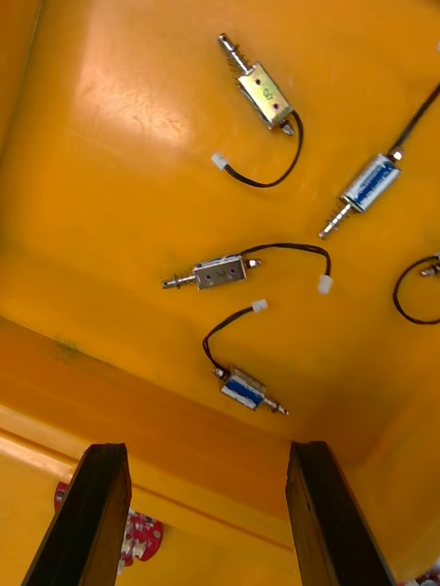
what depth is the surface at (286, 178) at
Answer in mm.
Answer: 208 millimetres.
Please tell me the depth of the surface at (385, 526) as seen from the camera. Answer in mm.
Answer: 218 millimetres.
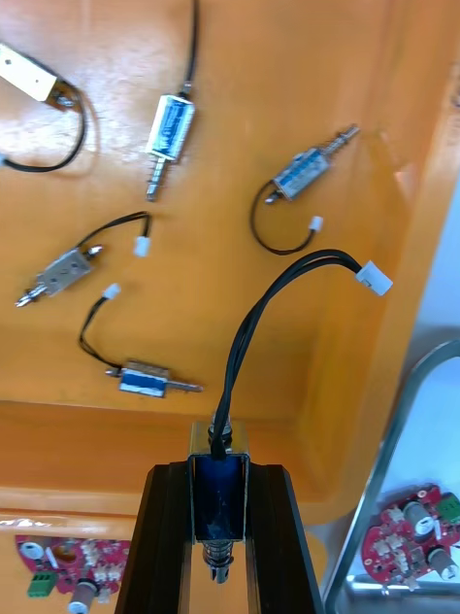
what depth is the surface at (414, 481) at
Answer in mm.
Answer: 295 millimetres.
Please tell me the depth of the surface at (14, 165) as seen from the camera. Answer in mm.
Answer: 199 millimetres.
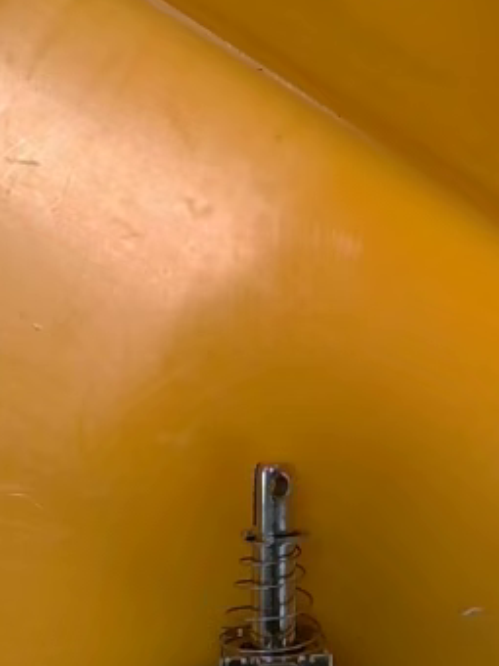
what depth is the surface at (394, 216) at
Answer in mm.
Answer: 114 millimetres.
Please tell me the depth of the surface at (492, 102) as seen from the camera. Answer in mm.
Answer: 91 millimetres.
